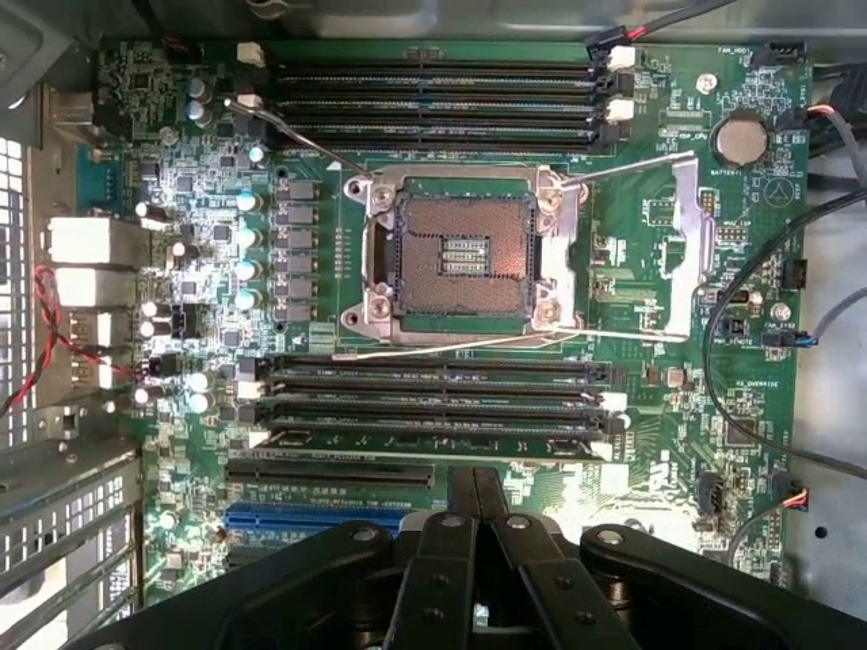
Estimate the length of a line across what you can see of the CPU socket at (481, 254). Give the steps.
True span ~ 8.4 cm
Edge pixels: (363, 253), (566, 256)
Span in the image = sqrt((566 - 363)**2 + (256 - 253)**2) = 203 px
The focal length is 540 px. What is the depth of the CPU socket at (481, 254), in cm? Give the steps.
Distance from the camera = focal length * true span / span in the image = 540 * 8.4 / 203 = 22.3 cm
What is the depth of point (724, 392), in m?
0.22
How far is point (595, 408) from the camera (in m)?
0.22
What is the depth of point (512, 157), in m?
0.22
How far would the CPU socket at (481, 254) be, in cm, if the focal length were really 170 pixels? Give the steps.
Distance from the camera = focal length * true span / span in the image = 170 * 8.4 / 203 = 7.0 cm
